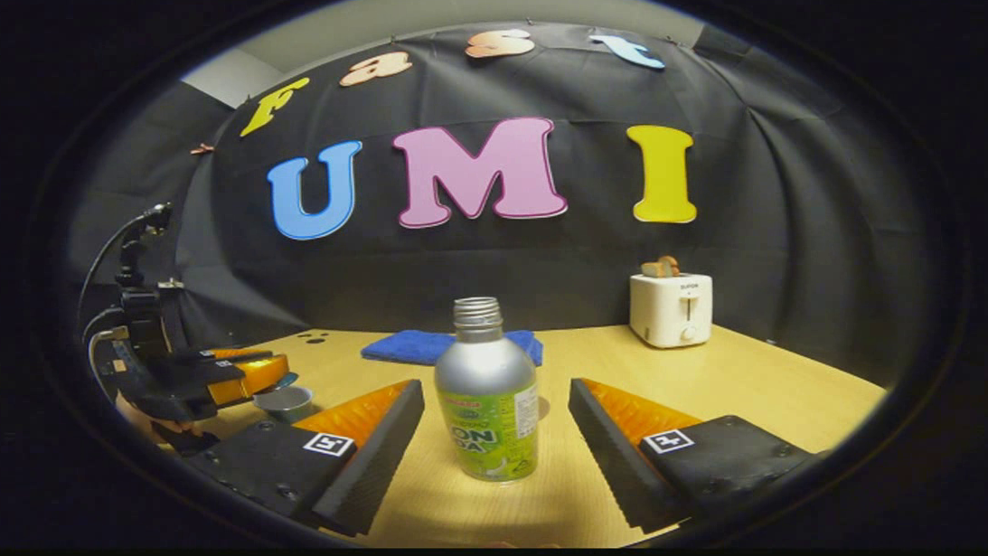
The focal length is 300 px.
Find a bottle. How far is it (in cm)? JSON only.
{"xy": [486, 372], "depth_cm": 16.0}
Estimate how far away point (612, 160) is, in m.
0.553
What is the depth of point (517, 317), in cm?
68.1
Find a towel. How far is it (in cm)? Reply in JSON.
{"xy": [414, 347], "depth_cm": 54.9}
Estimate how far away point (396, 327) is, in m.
0.725
